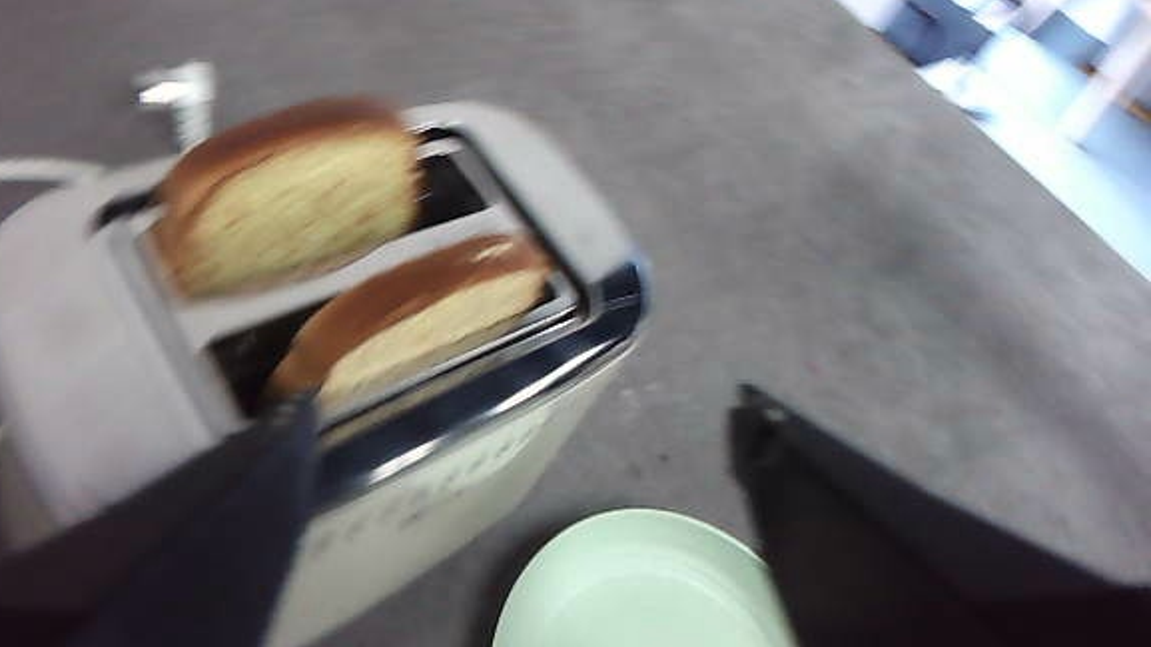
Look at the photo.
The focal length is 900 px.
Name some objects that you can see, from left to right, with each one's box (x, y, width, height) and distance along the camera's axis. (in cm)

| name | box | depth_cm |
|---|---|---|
| bread slice | [154, 98, 265, 198] | 33.7 |
| bread slice | [269, 236, 282, 173] | 29.2 |

